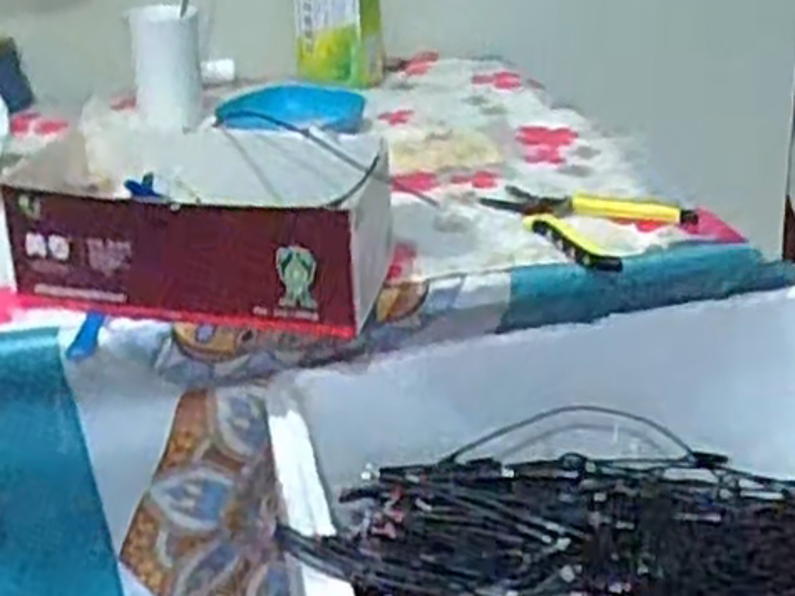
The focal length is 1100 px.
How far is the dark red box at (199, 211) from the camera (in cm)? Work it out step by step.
Edge pixels: (2, 203), (393, 240)
Physical size ≈ 28.4 cm
Size in the image = √((393 - 2)² + (240 - 203)²) = 393 px
Distance from the camera = focal length · physical size / size in the image = 1100 · 28.4 / 393 = 79.5 cm
